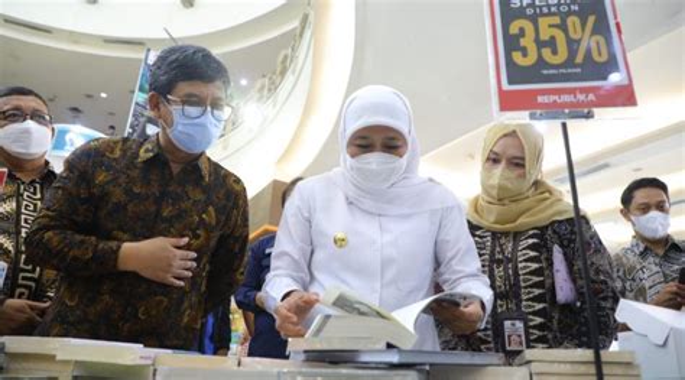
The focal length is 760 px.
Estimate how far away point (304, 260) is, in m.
1.70
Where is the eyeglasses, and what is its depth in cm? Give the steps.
Pixel: (201, 109)
Endpoints: (166, 98), (231, 113)
Apparent size = √((231 - 166)² + (113 - 98)²) = 67 px
True size ≈ 16.1 cm
Depth = focal length · true size / apparent size = 760 · 16.1 / 67 = 182.6 cm
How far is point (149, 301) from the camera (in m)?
1.72
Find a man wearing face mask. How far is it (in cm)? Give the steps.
Pixel: (148, 218)
Endpoints: (104, 337), (208, 51)
Apparent size = √((208 - 104)² + (337 - 51)²) = 304 px
True size ≈ 70.2 cm
Depth = focal length · true size / apparent size = 760 · 70.2 / 304 = 175.5 cm
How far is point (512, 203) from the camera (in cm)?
215.9
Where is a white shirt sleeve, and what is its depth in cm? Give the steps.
Pixel: (460, 259)
Endpoints: (444, 210), (483, 322)
Apparent size = √((483 - 444)² + (322 - 210)²) = 119 px
True size ≈ 26.2 cm
Depth = focal length · true size / apparent size = 760 · 26.2 / 119 = 167.3 cm
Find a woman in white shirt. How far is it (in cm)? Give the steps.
Pixel: (377, 227)
Endpoints: (349, 100), (418, 348)
Apparent size = √((418 - 349)² + (348 - 100)²) = 257 px
True size ≈ 58.1 cm
Depth = focal length · true size / apparent size = 760 · 58.1 / 257 = 171.8 cm
